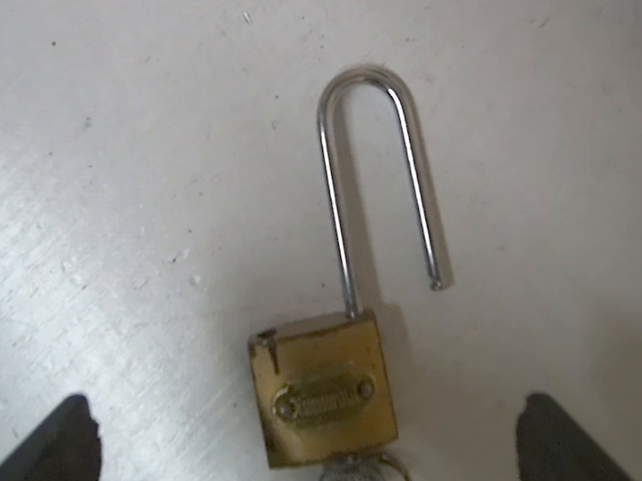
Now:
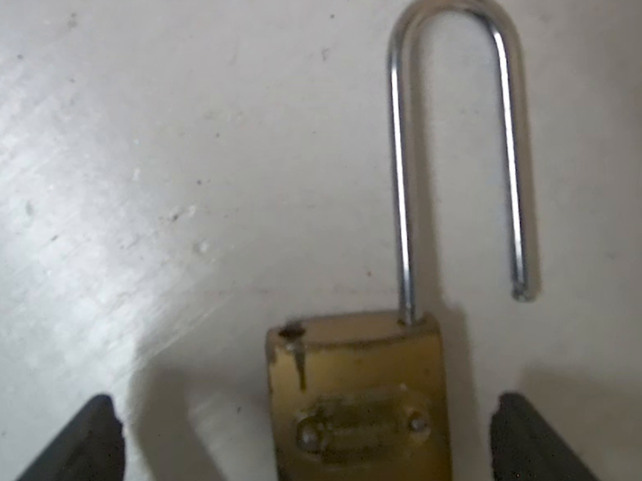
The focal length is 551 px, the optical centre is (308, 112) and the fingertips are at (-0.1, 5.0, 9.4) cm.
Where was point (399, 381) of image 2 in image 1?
[348, 358]
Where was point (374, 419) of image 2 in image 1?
[331, 389]
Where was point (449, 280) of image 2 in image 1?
[384, 282]
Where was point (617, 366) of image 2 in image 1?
[518, 330]
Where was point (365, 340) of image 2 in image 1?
[319, 330]
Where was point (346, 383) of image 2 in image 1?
[307, 364]
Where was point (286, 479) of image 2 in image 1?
[271, 447]
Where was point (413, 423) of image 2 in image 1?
[361, 389]
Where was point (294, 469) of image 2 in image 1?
[276, 436]
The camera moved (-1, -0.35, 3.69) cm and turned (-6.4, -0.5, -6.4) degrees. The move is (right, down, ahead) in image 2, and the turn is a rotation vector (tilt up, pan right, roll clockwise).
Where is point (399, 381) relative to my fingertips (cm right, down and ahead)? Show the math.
Match in image 1: (348, 358)
Lens distortion: small
Without the rotation = (348, 358) rotated by (6.4, 0.5, 6.4) degrees = (328, 291)
Shift in y = 291 - 381 = -90 px
Pixels from centre = 291 - 112 = 179 px
Depth = (focal length * move down - pixels from centre * move ahead) / shift = (551 * (-0.35) - 179 * 3.69) / (-90) = (-192.85 - 660.51) / (-90) = -853.36 / (-90) = 9.5 cm
Right of the camera ≈ 1.6 cm
Down from the camera ≈ 4.4 cm
Offset = (right, down, depth) - fingertips = (1.6, 4.4, 9.5) - (-0.1, 5.0, 9.4) = (1.7, -0.6, 0.1) cm
Between the fingers? yes
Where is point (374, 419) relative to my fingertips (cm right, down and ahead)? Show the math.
Match in image 1: (331, 389)
Lens distortion: small
Without the rotation = (331, 389) rotated by (6.4, 0.5, 6.4) degrees = (308, 317)
Shift in y = 317 - 419 = -102 px
Pixels from centre = 317 - 112 = 205 px
Depth = (focal length * move down - pixels from centre * move ahead) / shift = (551 * (-0.35) - 205 * 3.69) / (-102) = (-192.85 - 756.45) / (-102) = -949.3 / (-102) = 9.3 cm
Right of the camera ≈ 1.1 cm
Down from the camera ≈ 4.9 cm
Offset = (right, down, depth) - fingertips = (1.1, 4.9, 9.3) - (-0.1, 5.0, 9.4) = (1.2, -0.1, -0.1) cm
Between the fingers? yes
